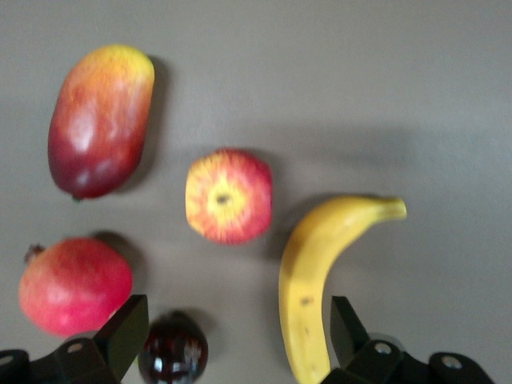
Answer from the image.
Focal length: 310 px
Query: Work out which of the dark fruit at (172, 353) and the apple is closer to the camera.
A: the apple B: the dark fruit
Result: A
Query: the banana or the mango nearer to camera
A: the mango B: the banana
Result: A
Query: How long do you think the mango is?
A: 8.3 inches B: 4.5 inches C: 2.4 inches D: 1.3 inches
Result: B
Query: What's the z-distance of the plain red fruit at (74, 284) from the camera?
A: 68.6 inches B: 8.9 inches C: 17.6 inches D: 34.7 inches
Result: B
